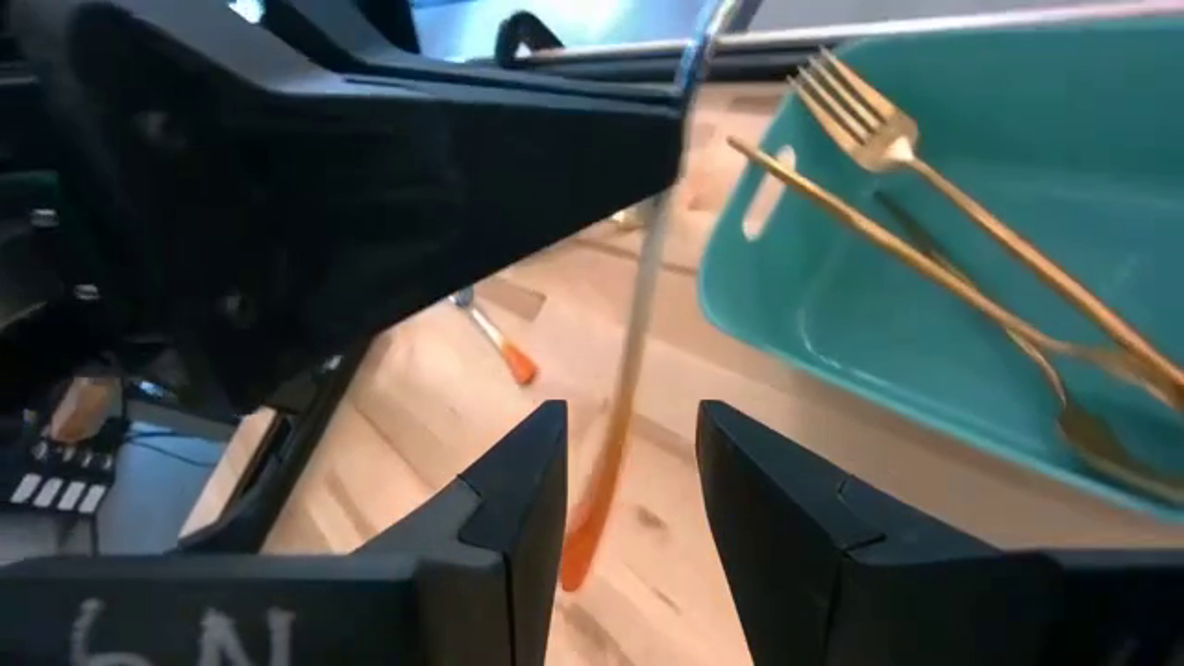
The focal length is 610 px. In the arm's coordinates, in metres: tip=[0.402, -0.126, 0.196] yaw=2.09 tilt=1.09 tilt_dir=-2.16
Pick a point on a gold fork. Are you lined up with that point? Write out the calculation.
Gold fork: at (870, 113)
Going straight down, the gripper lands at: (939, 579)
Offset right in the picture ≈ 0.039 m (measured in the arm's xy plane; from this camera angle, the point appears left of the landing spot)
Offset up in the picture ≈ 0.178 m
Picture right, in the arm's axes = (cos(yaw), sin(yaw)) = (cos(2.09), sin(2.09)) = (-0.496, 0.868)
Picture up, in the arm's axes = (-sin(yaw), cos(yaw)) = (-0.868, -0.496)
Move = offset right × picture right + offset up × picture up = 0.039 × (-0.496, 0.868) + 0.178 × (-0.868, -0.496) = (-0.174, -0.054) m
Goal = tip + move = (0.402, -0.126) + (-0.174, -0.054) = (0.228, -0.180) m
Distance to move = √((-0.174)² + (-0.054)²) = 0.182 m
Lined up (within 0.02 m)? 0.182 ≥ 0.02, so no
